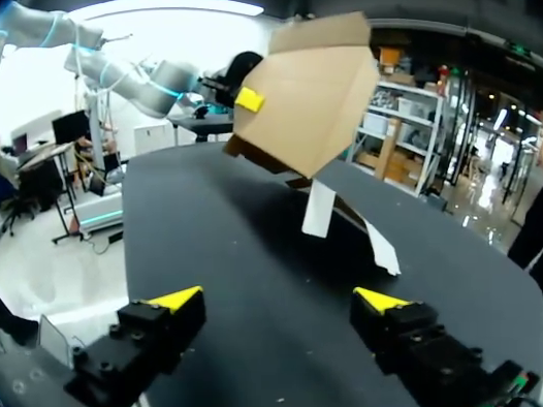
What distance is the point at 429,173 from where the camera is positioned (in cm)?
217.6

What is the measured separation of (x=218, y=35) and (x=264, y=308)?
3608 millimetres

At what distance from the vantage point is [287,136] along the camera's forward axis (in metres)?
0.214

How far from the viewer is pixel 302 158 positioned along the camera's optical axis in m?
0.192

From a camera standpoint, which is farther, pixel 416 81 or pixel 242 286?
pixel 416 81

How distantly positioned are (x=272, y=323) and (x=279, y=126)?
20.9 cm

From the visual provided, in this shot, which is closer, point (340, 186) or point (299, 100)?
point (299, 100)

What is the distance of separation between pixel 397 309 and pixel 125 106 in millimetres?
3262

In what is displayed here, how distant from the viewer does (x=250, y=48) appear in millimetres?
2886

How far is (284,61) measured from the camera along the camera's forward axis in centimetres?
23.8

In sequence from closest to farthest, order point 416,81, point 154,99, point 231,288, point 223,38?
point 231,288
point 154,99
point 416,81
point 223,38

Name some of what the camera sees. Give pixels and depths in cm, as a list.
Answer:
- box (313, 88): 18.9 cm

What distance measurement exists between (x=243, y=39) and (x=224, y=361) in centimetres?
383.2

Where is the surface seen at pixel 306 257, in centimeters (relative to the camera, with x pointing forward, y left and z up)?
(29.0, -4.8, -7.5)

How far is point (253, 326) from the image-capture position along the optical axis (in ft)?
0.624

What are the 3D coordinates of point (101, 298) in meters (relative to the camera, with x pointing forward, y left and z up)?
(0.884, 1.002, -0.543)

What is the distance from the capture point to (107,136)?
6.635 ft

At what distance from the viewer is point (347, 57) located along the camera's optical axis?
6.19 inches
